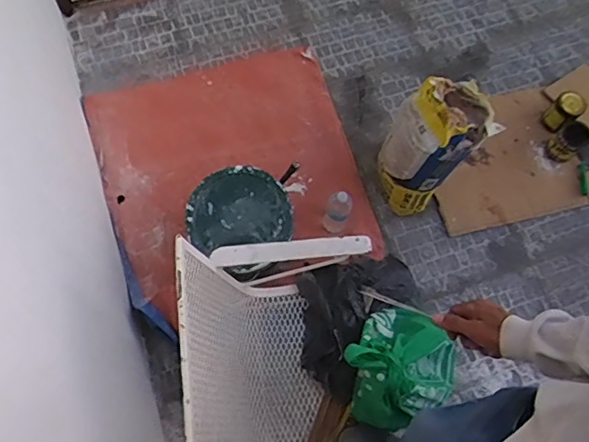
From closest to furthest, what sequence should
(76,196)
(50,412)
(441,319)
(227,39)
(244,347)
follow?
(441,319) < (244,347) < (50,412) < (76,196) < (227,39)

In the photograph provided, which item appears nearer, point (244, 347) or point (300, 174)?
point (244, 347)

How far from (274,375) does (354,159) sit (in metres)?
0.911

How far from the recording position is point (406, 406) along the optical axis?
1.228 m

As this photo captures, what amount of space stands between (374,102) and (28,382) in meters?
1.473

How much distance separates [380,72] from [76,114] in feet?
3.673

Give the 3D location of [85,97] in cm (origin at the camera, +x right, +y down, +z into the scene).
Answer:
(-73.6, -43.3, 189.9)

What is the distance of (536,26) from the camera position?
2207 millimetres

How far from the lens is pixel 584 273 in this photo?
1845 mm

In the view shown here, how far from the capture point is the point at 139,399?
1670mm

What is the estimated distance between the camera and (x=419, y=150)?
4.922ft

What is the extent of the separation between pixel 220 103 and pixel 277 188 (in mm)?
583

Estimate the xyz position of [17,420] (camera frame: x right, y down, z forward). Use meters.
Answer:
(-0.766, 0.551, 1.490)

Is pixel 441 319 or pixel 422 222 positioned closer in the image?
pixel 441 319

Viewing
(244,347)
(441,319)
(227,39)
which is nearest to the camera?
(441,319)

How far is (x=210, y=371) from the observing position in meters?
1.119

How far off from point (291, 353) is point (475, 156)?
3.450ft

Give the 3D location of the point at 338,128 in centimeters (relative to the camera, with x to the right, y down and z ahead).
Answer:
(16.3, -34.3, 200.4)

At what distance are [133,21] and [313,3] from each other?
2.331 ft

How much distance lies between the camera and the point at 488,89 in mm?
2170

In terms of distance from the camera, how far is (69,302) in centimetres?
161.1

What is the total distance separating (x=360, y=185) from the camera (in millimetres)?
1888

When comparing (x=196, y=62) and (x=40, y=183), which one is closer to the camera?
(x=40, y=183)
